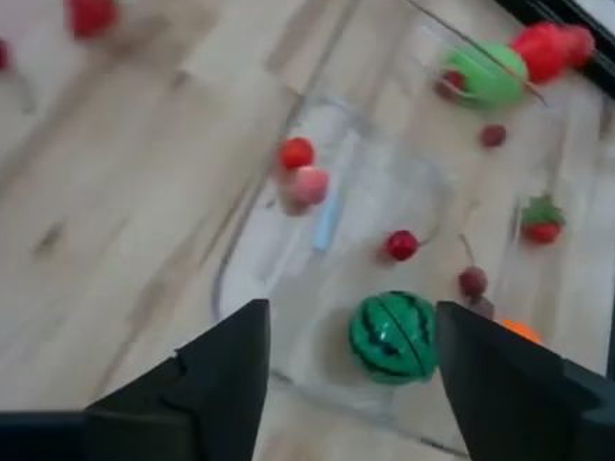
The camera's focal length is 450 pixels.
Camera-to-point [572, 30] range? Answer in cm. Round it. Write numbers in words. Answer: Forty-nine centimetres.
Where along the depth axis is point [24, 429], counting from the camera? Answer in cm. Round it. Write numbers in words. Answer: Three centimetres.
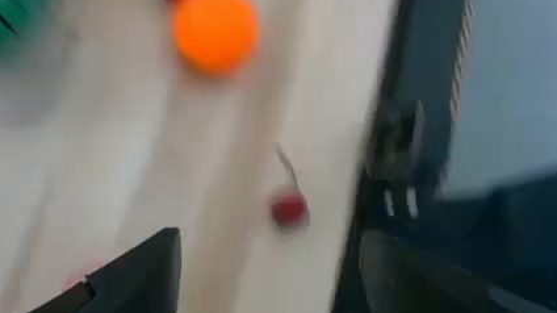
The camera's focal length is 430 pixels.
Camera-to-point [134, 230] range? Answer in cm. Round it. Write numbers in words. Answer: Twenty-four centimetres.
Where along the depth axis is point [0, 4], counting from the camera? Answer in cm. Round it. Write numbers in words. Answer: Eighteen centimetres.
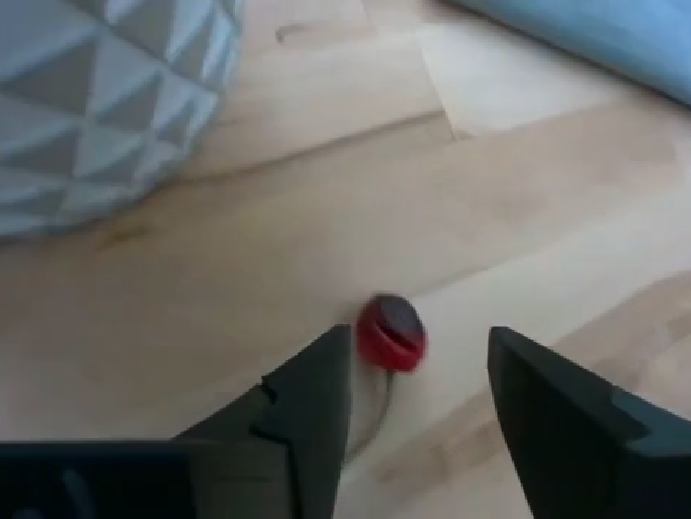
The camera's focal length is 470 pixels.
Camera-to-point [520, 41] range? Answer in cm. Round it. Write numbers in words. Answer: Seventeen centimetres.
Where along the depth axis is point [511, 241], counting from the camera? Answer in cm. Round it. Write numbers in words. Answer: Sixteen centimetres.
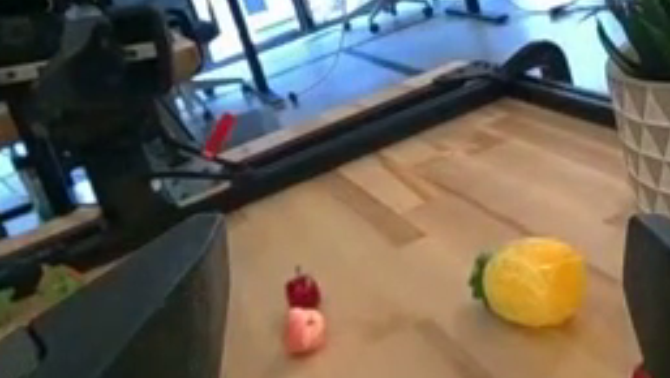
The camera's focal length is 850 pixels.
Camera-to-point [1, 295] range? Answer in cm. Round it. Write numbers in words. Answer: Seventy-one centimetres.
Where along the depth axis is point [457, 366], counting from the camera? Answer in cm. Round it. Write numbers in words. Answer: Forty-five centimetres.
